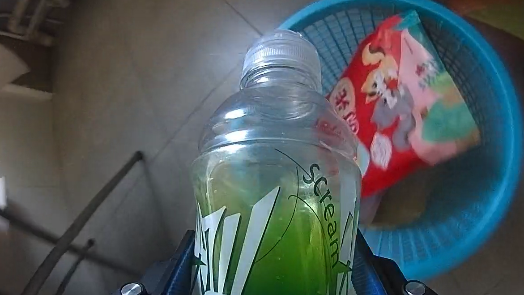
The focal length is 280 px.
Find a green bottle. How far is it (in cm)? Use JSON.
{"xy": [275, 173], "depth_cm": 8.6}
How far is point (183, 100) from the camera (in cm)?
54.3
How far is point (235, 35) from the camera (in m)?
0.50
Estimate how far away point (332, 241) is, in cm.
8.9
